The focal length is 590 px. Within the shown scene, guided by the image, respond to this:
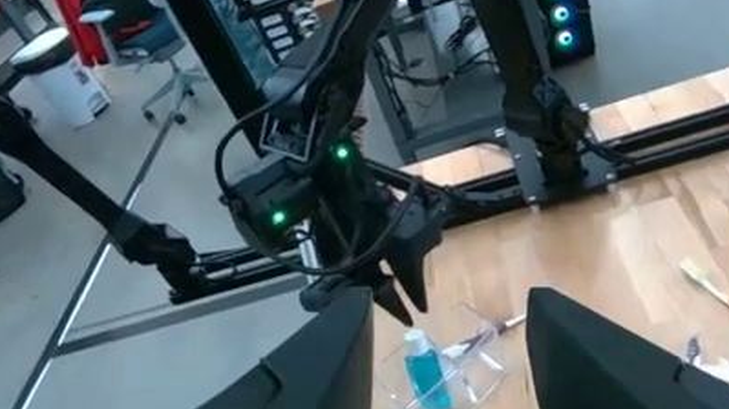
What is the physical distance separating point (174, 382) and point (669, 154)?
1812 millimetres

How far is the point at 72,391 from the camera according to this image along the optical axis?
2.248 m

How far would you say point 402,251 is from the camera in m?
0.562

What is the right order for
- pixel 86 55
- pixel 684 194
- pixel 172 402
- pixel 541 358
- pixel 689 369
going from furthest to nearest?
pixel 86 55, pixel 172 402, pixel 684 194, pixel 541 358, pixel 689 369

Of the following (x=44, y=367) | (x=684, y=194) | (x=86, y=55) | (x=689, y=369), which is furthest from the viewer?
(x=86, y=55)

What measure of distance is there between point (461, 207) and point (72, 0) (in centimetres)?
352.4

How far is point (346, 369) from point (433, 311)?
69.6 cm

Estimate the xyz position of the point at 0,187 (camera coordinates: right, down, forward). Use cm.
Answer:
(-217.0, -10.2, 367.6)

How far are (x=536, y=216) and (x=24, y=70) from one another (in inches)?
168.51

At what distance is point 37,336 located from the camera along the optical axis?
2.619 meters

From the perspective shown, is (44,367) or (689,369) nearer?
(689,369)

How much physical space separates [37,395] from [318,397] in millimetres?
2655

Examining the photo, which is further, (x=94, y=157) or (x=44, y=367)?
(x=94, y=157)

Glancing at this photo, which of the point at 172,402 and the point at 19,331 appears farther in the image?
the point at 19,331

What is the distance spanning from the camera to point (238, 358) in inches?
80.46

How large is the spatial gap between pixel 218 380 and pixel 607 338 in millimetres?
2071

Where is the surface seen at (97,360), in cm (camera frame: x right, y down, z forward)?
(-102.3, 60.3, 233.5)

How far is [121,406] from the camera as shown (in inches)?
82.18

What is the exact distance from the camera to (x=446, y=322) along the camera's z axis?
0.733 meters

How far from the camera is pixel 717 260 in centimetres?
64.6

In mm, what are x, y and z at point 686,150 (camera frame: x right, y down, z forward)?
(438, -73, 779)

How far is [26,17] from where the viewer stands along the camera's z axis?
482.9 centimetres

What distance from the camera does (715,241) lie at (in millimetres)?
666
